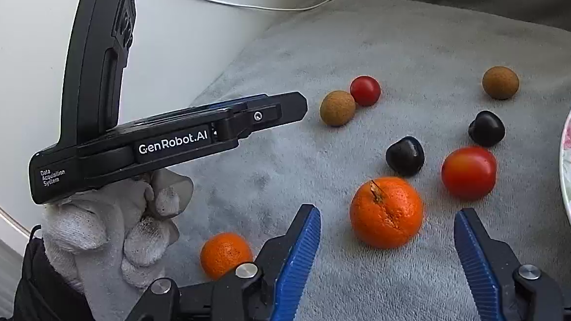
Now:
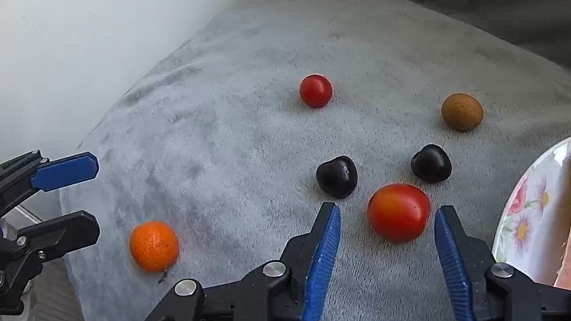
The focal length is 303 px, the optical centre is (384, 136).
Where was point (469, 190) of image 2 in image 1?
[523, 146]
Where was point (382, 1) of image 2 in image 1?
[402, 7]
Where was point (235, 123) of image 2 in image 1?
[292, 133]
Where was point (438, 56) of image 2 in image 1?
[465, 43]
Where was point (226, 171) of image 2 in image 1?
[293, 176]
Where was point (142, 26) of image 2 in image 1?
[174, 65]
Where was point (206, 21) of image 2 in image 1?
[235, 54]
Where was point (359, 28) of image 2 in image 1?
[388, 33]
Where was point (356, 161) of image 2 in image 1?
[419, 140]
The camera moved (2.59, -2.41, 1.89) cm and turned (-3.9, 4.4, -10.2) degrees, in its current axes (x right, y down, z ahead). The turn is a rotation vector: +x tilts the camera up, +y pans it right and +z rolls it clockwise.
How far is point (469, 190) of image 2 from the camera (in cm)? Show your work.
Match in image 1: (523, 146)
Lens distortion: too large to triangulate
Depth ≈ 17.6 cm
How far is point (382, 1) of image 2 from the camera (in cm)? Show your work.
Match in image 1: (402, 7)
Lens distortion: too large to triangulate
Depth ≈ 30.5 cm
